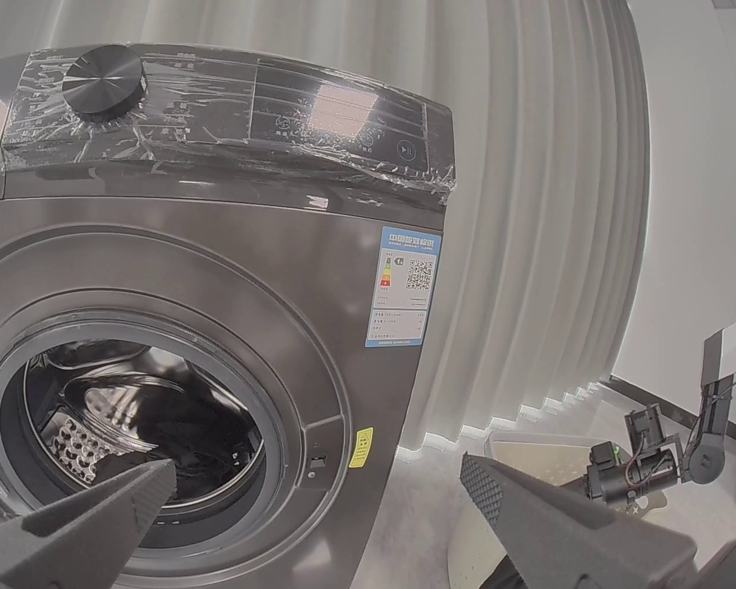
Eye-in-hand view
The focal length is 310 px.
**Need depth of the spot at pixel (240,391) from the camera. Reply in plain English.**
It's 9.4 in away.

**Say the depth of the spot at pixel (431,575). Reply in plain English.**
Roughly 21.4 in from the viewpoint.

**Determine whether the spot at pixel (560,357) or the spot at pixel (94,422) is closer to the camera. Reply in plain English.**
Should be the spot at pixel (94,422).

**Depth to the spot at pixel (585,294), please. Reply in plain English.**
The camera is 53.1 in from the spot at pixel (585,294).

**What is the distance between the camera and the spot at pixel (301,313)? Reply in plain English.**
Roughly 9.6 in from the viewpoint.

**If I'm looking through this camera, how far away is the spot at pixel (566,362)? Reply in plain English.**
The depth is 55.9 in.

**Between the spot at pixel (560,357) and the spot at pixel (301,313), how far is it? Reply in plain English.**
58.8 in

